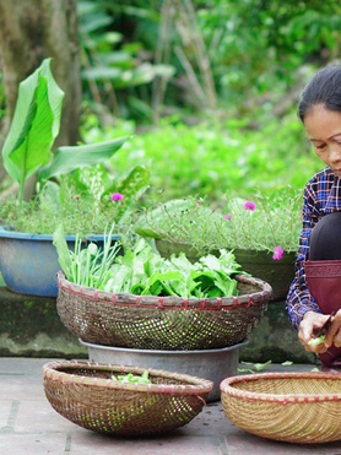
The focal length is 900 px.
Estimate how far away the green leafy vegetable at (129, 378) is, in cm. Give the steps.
Edges: (111, 377), (150, 377)
Actual size ≈ 10.8 cm
Size in pixels = 150 − 111 = 39 px
Distance from the camera = focal length × actual size ÷ size in pixels = 900 × 10.8 ÷ 39 = 249.2 cm
